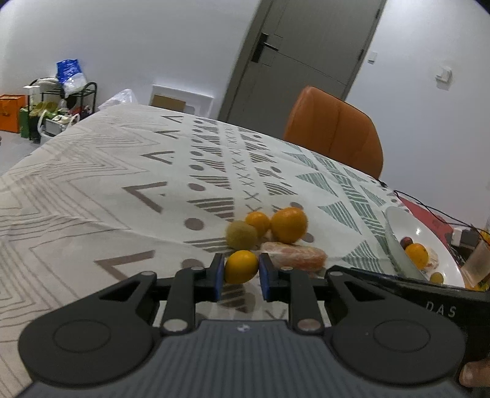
Compared with the yellow-green fruit @ (240, 237), the white plate @ (402, 224) sits to the right in the photo.
Horizontal move in the image needed to bring the small orange citrus fruit @ (290, 221) to the white plate @ (402, 224): right.
In distance from the camera, the small orange citrus fruit @ (290, 221) compared with the white plate @ (402, 224) is closer.
the depth move for the yellow-green fruit @ (240, 237) to reach the white plate @ (402, 224), relative to the camera, is farther
